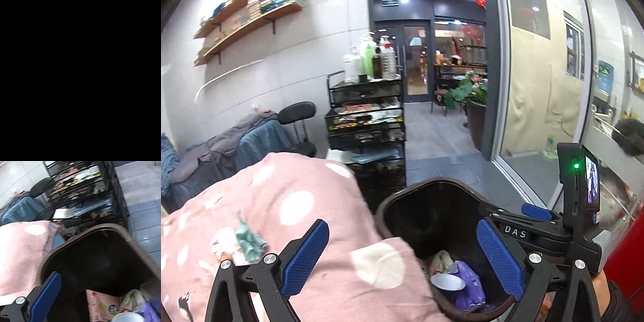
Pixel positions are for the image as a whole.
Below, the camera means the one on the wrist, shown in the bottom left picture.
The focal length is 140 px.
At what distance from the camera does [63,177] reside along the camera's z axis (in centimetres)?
67.2

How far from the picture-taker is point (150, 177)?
81.91 inches

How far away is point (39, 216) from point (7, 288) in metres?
1.139

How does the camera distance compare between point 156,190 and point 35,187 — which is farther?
point 156,190

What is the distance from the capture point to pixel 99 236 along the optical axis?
0.305 m

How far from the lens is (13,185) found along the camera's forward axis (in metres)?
1.425

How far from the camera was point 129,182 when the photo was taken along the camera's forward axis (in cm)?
227.1

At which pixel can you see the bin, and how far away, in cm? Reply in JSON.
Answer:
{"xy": [100, 230], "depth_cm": 29.5}

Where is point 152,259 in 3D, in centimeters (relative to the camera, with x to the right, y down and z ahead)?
(10.3, 2.8, 17.6)

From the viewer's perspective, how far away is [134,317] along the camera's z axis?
12.75 inches

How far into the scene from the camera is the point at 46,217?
114.7cm

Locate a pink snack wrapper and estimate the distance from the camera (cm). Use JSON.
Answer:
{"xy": [103, 307], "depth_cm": 37.0}

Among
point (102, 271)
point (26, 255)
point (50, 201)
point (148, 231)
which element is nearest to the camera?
point (26, 255)

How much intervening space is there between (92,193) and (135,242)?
48.7 cm

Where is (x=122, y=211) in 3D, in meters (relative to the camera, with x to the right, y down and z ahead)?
(0.285, -0.211, 0.882)

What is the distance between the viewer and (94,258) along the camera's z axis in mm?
338

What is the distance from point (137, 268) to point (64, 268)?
0.568 feet

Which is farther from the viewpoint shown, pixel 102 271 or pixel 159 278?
pixel 102 271

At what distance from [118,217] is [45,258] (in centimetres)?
68.7
